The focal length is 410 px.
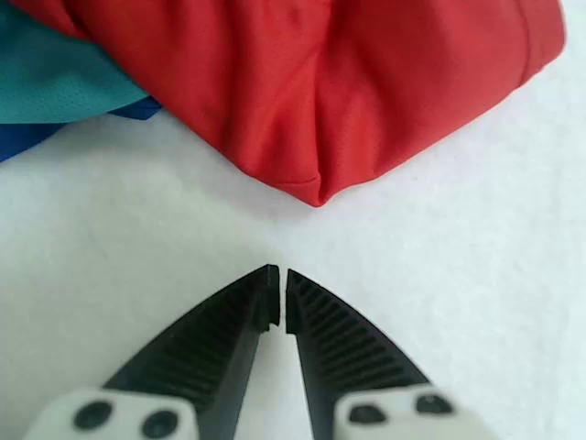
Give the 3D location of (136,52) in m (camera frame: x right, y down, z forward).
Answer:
(-0.049, -0.049, 0.122)

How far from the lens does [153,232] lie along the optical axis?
0.14m

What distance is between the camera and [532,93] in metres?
0.14

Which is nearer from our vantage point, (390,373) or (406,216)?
(390,373)

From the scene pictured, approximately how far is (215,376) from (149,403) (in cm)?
1.5

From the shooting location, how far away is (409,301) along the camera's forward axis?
14.0cm

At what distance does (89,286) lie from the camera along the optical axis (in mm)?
140

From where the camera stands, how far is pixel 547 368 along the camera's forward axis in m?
0.14

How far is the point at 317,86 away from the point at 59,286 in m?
0.11

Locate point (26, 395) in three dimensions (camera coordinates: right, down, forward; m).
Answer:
(-0.092, 0.058, 0.137)

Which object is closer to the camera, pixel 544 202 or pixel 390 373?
pixel 390 373

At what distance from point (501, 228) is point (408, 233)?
0.104 ft

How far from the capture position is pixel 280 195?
0.469ft

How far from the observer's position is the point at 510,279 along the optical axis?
0.14 m

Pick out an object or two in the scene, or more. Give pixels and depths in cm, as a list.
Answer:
- red shirt [320, 82]: 13.4 cm

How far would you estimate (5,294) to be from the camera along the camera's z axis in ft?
0.45

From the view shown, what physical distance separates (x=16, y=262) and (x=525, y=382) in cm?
17.7
